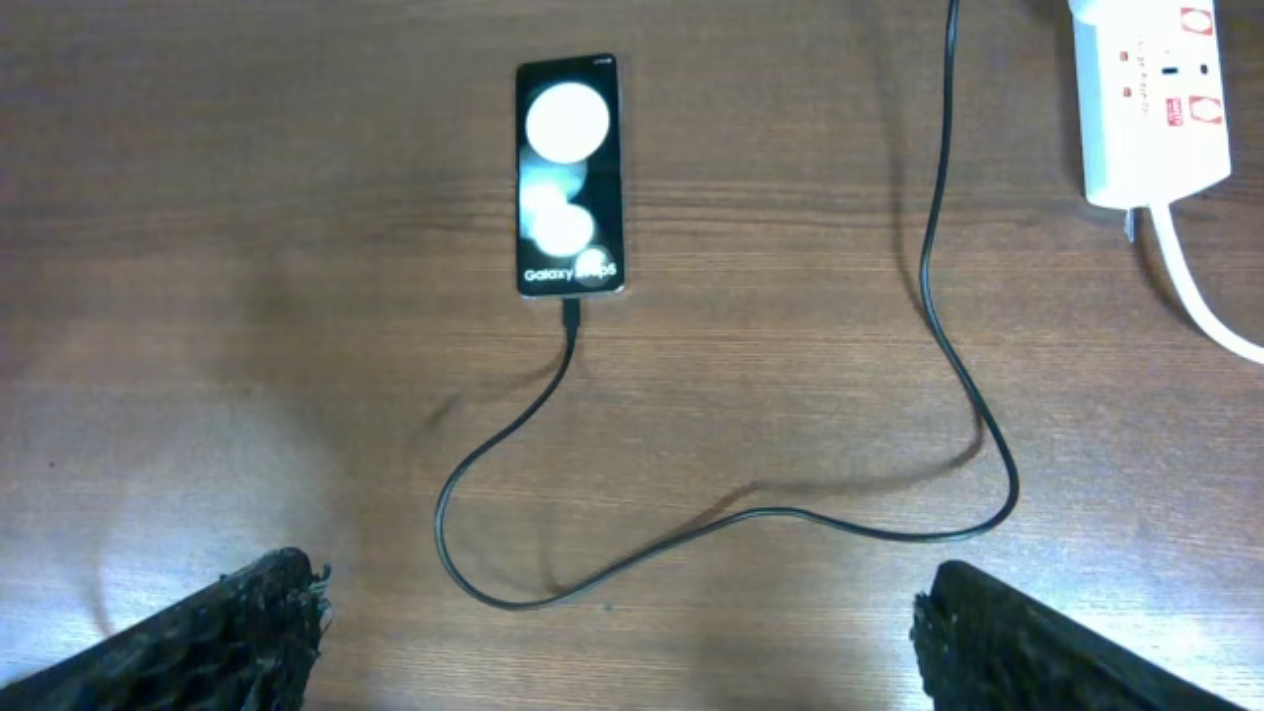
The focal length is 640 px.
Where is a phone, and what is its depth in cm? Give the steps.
Position in the image: (573, 255)
Edge pixels: (517, 177), (620, 174)
Size in pixels = √((620 − 517)² + (177 − 174)²) = 103 px
True size ≈ 6.9 cm
Distance from the camera = focal length × true size / size in pixels = 640 × 6.9 / 103 = 42.9 cm
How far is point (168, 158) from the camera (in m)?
0.479
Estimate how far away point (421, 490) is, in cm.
41.0
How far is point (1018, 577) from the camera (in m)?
0.355
